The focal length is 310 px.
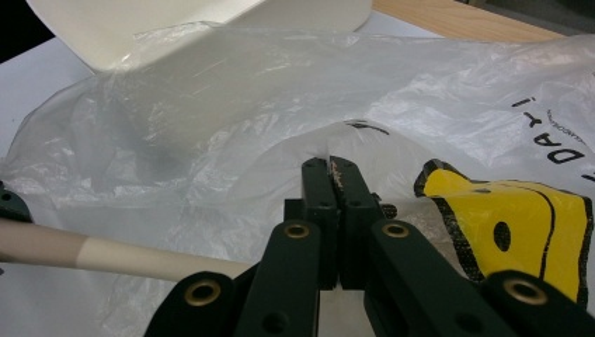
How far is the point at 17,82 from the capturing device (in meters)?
0.348

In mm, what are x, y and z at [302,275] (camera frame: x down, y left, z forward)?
(21, -1, 59)

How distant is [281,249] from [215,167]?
18.3 cm

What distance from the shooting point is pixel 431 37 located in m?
0.303

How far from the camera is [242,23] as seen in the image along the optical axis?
19.7 cm

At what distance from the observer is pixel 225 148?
242mm

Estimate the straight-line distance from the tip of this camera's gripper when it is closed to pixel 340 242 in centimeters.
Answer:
3.0

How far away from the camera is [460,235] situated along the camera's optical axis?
0.094 m

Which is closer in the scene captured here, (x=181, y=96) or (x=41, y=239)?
(x=41, y=239)

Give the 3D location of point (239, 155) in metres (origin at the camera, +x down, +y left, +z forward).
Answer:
(-0.011, 0.045, 0.240)

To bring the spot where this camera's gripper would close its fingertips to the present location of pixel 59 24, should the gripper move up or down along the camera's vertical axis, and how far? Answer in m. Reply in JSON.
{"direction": "up", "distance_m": 0.135}

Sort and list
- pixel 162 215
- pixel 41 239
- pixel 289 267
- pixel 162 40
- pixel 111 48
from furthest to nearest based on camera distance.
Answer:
pixel 111 48 > pixel 162 215 > pixel 162 40 > pixel 41 239 > pixel 289 267

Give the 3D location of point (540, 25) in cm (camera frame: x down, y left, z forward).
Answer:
(-50.6, -86.4, 106.9)

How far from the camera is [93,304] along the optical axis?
19.7cm

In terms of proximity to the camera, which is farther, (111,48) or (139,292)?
(111,48)

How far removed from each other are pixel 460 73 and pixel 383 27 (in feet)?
0.366

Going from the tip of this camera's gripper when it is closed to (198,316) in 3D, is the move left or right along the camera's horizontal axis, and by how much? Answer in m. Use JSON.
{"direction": "left", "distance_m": 0.026}

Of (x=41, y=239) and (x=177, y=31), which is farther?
(x=177, y=31)

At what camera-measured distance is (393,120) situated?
24.0cm

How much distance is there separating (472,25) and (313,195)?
1.101ft

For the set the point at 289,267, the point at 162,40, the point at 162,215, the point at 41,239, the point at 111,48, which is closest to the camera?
the point at 289,267

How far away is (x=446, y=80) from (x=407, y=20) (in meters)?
0.132

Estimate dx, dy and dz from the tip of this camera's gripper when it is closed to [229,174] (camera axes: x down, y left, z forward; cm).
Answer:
(-0.4, 6.1, 12.4)

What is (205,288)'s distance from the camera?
6.0 centimetres

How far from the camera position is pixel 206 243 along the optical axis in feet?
0.682
